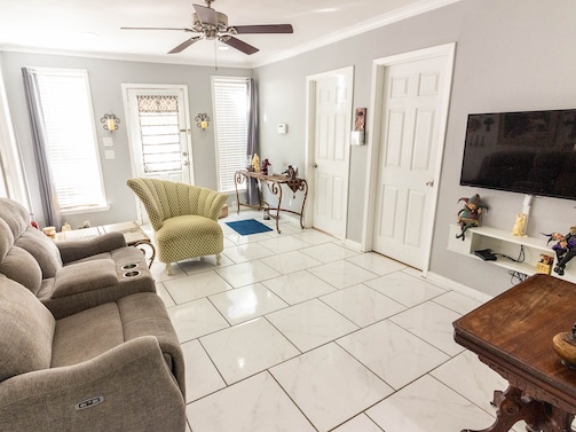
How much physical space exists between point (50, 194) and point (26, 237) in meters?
2.71

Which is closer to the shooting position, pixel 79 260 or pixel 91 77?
pixel 79 260

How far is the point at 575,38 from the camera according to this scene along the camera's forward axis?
2.28 m

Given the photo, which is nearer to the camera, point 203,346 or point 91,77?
point 203,346

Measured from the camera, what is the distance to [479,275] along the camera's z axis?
302cm

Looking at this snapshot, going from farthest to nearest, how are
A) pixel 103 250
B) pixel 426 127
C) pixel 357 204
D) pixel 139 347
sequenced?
pixel 357 204 > pixel 426 127 > pixel 103 250 > pixel 139 347

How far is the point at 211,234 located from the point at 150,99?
8.96 feet

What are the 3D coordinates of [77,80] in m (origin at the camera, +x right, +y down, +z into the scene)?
(-2.94, -1.88, 4.54)

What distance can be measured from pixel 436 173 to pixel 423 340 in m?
1.56

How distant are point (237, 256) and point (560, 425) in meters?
3.26

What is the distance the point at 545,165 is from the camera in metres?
2.43

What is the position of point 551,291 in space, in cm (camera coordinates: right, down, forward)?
(127, 37, 166)

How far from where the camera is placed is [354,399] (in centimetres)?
193

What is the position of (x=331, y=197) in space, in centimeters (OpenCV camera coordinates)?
(60, -25, 473)

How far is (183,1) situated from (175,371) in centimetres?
290

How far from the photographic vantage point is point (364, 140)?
3953 mm

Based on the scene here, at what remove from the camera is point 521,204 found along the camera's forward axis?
2.66 m

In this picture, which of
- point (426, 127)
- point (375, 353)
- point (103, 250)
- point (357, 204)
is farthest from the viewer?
point (357, 204)

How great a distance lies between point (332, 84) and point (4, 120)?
4.01 metres

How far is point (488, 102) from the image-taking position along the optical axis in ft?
9.10

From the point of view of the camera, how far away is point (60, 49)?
14.1ft

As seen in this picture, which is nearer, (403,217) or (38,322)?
(38,322)

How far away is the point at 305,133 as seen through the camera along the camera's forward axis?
4898 millimetres
